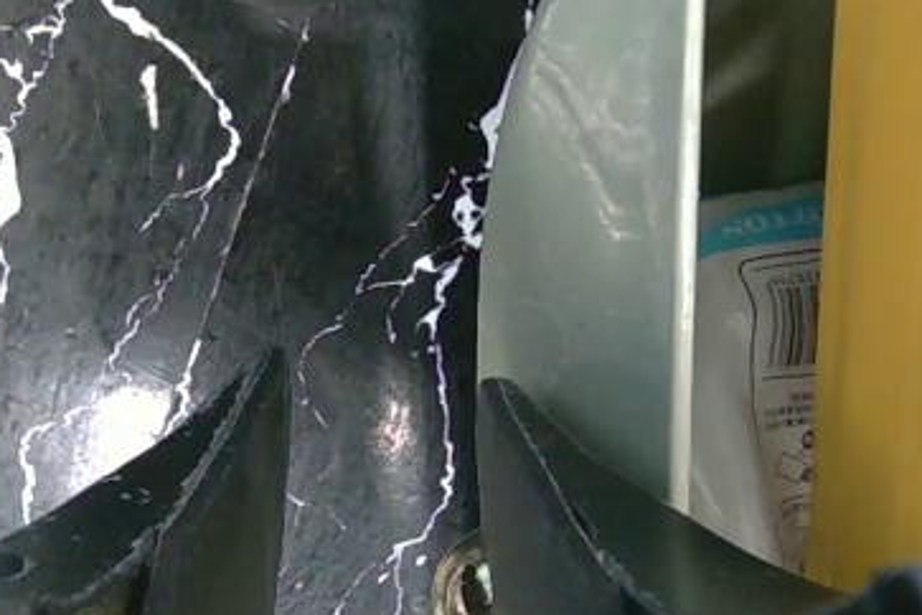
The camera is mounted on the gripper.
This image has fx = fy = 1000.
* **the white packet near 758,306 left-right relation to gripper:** Right
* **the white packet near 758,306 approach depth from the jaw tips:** 5 millimetres
